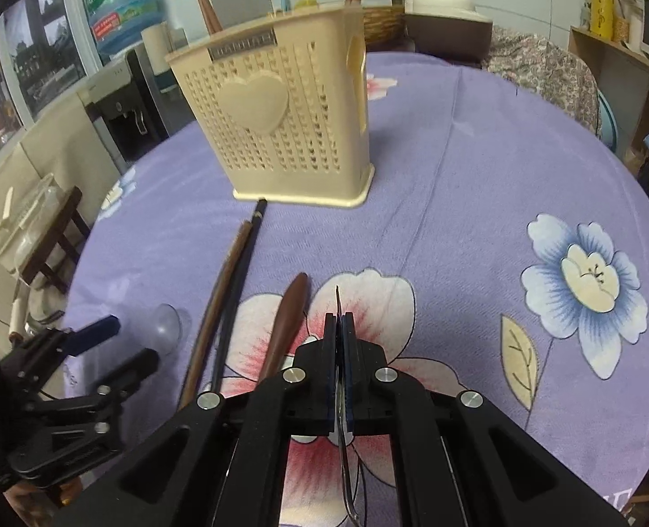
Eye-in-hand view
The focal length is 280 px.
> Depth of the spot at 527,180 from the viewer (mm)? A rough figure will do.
204 mm.
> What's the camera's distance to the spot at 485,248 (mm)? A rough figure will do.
174 mm.
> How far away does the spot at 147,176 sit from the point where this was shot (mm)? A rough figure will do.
345 mm.
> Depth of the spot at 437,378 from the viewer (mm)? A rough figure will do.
134 mm.
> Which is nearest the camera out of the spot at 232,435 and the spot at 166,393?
The spot at 232,435.
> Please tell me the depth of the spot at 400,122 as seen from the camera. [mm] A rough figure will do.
294 mm.
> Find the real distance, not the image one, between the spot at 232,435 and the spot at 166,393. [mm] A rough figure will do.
126 mm.
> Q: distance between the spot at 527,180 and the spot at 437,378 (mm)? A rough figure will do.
207 mm.
